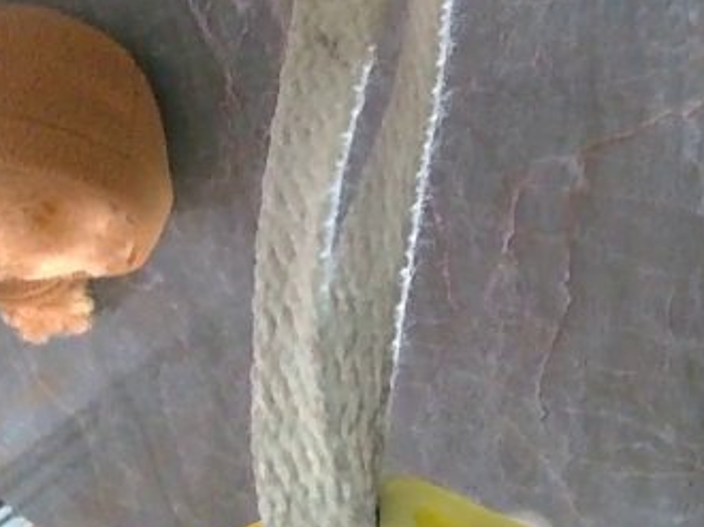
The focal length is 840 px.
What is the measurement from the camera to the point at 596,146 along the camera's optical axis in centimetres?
23.8

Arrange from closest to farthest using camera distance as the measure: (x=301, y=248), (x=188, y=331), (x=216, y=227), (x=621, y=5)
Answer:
(x=301, y=248), (x=621, y=5), (x=216, y=227), (x=188, y=331)

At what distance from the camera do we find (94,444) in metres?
0.498

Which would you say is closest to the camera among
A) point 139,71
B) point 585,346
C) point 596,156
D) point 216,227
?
point 596,156

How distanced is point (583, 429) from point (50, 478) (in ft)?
1.285

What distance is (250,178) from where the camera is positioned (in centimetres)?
32.4

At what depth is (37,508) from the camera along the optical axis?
0.589 metres

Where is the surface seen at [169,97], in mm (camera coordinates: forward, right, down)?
(328, -72, -66)

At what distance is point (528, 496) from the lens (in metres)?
0.319

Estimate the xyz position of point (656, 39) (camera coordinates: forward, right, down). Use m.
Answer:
(0.215, 0.080, -0.059)

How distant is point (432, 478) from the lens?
344 mm

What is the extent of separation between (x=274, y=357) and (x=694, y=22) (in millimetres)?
182

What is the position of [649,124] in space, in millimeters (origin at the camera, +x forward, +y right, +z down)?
(227, 82, -38)

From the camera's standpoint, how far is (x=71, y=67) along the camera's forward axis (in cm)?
28.5

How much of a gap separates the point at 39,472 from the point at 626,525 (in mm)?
401

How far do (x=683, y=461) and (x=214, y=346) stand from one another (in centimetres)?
20.7

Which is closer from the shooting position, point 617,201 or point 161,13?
point 617,201

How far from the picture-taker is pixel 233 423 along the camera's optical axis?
1.335ft

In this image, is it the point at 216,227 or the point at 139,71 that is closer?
the point at 139,71

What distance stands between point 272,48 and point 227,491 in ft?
0.802

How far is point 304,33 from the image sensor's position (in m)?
0.073

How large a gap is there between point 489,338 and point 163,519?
279 mm

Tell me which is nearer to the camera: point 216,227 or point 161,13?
point 161,13
